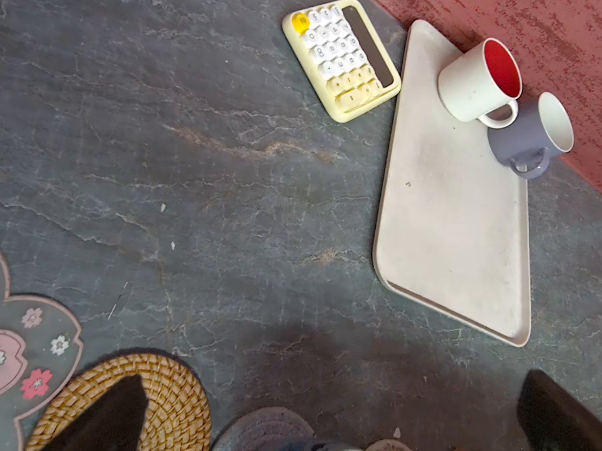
For the tool tip to get to the grey crocheted coaster near <258, 427>, move it 54 mm left, 204 mm down and 121 mm forward.
